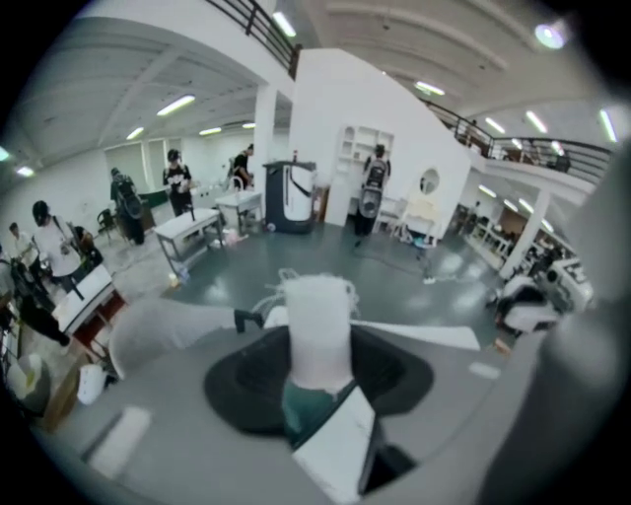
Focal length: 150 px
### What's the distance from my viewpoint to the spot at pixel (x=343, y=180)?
About 112.0in from the camera.

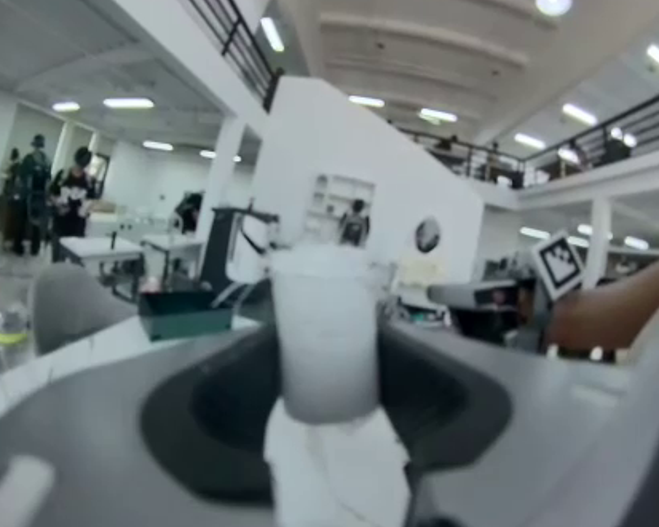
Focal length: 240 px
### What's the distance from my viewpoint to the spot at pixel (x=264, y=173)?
About 145.6in from the camera.

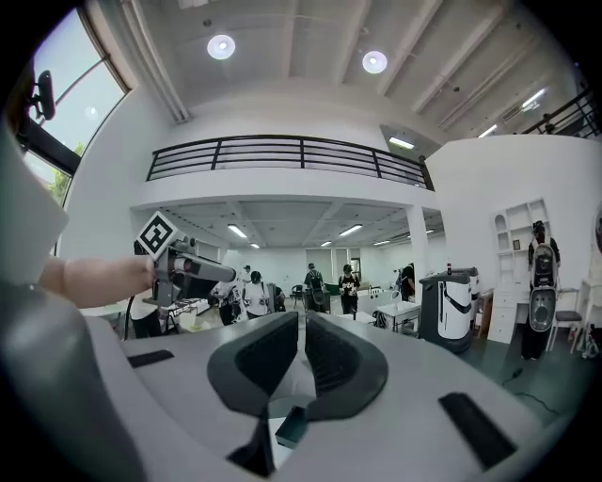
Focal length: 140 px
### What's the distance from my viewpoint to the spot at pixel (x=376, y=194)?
About 83.3in from the camera.

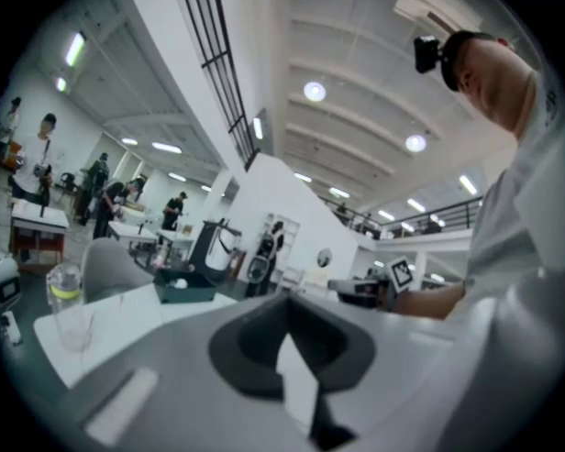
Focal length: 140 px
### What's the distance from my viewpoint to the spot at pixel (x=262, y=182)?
About 156.0in from the camera.

